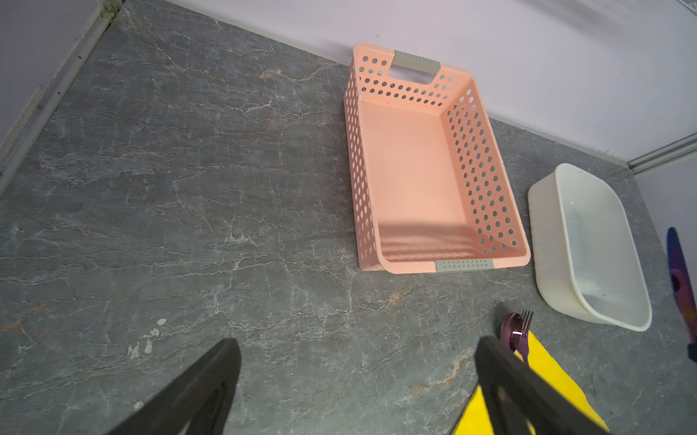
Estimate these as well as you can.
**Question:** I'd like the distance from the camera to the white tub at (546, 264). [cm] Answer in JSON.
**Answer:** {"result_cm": 38.9}

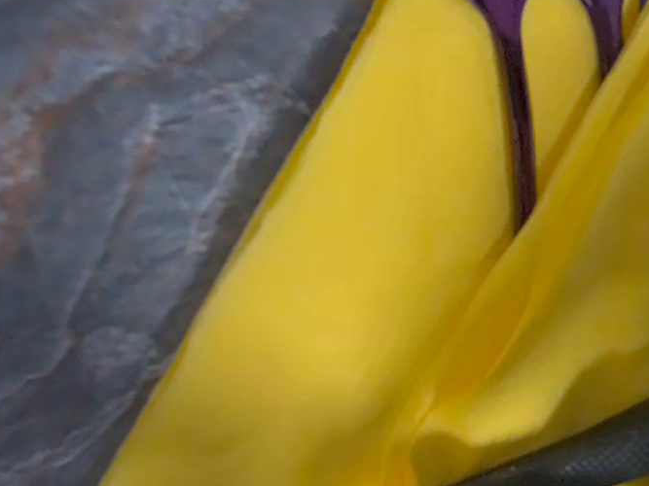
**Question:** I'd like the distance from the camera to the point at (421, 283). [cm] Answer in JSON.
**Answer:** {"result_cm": 11.5}

